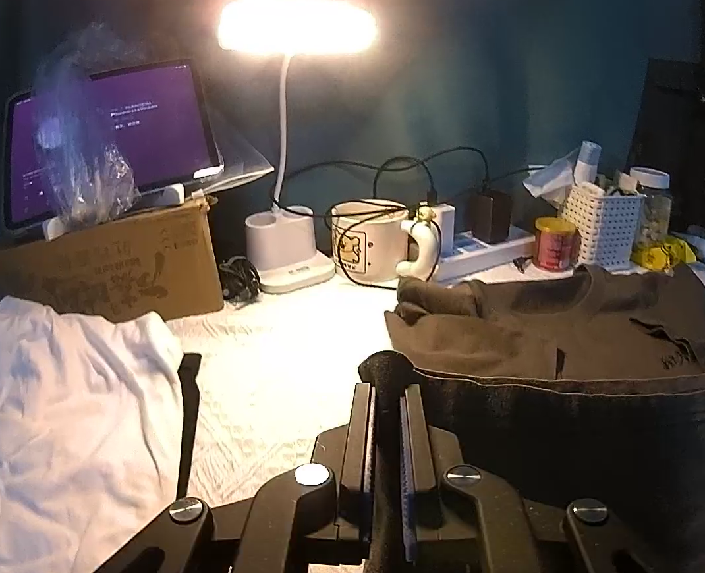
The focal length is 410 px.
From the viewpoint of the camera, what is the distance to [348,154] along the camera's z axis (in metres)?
0.51

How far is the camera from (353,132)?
490 mm

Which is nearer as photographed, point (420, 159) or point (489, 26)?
point (489, 26)

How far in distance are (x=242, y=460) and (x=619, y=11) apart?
2.105 ft

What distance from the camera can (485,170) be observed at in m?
0.51

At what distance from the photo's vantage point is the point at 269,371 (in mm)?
351

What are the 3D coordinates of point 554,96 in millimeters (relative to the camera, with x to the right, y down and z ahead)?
(261, -255, 447)

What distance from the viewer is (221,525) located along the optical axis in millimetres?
67

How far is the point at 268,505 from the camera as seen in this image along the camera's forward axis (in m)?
0.07

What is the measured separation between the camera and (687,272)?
0.39m

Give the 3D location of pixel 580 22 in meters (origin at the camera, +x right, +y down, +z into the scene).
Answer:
(0.278, -0.338, 0.371)

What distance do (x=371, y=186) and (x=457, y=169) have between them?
0.12m

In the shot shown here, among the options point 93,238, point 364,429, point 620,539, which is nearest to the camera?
point 620,539

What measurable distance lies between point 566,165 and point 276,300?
1.378ft

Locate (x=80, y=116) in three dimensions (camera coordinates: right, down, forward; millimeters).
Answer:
(-279, -171, 318)

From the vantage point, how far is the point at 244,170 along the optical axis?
0.41 metres

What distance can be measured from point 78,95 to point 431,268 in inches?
17.68

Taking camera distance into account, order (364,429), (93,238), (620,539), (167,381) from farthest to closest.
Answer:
(93,238) > (167,381) > (364,429) > (620,539)

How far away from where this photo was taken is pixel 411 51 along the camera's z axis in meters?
0.42

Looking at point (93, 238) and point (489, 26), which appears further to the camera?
point (489, 26)

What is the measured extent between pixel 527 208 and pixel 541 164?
0.07 m

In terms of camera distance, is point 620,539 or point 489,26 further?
point 489,26

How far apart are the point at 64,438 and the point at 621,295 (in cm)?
57.1
